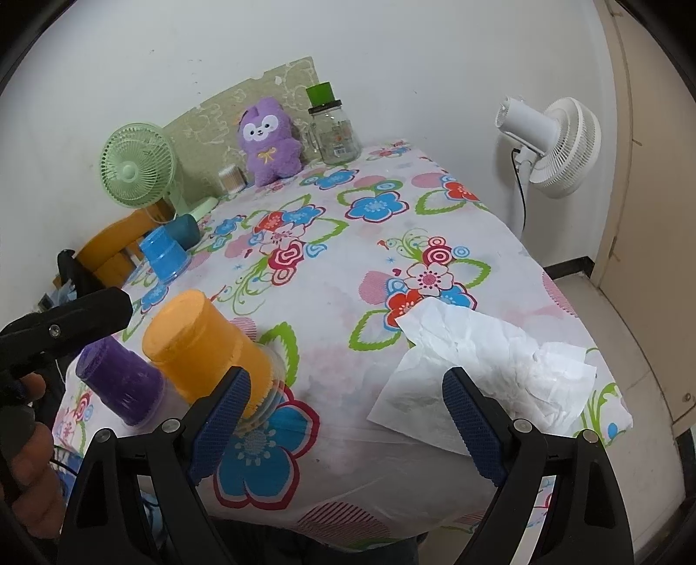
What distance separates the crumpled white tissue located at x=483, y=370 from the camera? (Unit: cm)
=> About 14.0 centimetres
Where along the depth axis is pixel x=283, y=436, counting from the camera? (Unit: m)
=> About 0.150 metres
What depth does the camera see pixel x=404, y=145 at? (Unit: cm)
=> About 52.2 centimetres
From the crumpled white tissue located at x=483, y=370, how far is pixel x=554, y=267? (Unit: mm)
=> About 1172 millimetres
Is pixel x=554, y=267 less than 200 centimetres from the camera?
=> Yes
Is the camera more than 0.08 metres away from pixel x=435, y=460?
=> Yes
